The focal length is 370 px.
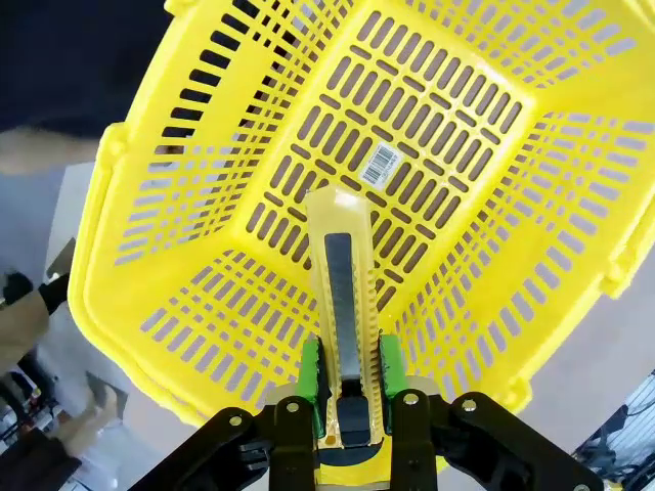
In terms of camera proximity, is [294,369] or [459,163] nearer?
[294,369]

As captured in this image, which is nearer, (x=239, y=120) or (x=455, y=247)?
(x=239, y=120)

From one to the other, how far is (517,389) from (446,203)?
0.194 metres

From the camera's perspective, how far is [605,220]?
156 mm

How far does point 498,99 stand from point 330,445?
30.5 centimetres

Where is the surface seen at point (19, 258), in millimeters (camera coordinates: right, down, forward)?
(-1811, 55, 1655)

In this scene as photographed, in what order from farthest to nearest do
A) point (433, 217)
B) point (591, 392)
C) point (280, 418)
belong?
point (591, 392) → point (433, 217) → point (280, 418)

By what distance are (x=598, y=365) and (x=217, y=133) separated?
47.7 centimetres

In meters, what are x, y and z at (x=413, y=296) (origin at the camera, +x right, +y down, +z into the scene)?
(0.084, 0.045, 0.345)

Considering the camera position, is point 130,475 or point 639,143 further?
point 130,475

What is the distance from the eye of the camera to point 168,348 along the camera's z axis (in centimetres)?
23.3

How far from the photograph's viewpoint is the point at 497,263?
0.790 feet

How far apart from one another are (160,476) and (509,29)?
305 millimetres

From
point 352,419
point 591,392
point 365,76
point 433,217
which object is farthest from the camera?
point 591,392

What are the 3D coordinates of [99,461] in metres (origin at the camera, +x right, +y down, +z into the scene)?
(-1.686, 1.587, 2.063)

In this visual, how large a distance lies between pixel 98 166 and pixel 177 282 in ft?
0.449

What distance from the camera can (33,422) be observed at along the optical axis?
1668 mm

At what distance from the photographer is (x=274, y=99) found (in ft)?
0.924

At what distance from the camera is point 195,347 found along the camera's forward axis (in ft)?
0.808

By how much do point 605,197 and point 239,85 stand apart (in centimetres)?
23.3

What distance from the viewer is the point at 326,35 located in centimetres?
28.4

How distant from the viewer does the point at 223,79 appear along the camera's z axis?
203mm

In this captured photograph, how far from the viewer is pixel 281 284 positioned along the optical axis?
351 mm
